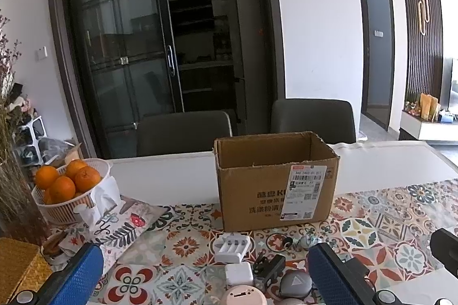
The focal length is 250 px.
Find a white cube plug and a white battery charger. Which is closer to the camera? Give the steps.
White cube plug: pixel (239, 274), depth ≈ 38.6 cm
White battery charger: pixel (231, 246), depth ≈ 45.7 cm
Compare the depths: 38.6 < 45.7
Closer to the camera: white cube plug
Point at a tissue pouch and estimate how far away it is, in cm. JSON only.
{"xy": [117, 223], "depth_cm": 48.4}
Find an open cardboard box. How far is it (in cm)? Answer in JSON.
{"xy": [275, 179], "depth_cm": 44.0}
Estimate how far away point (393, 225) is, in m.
0.438
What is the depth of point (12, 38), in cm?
133.9
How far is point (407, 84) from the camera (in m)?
2.023
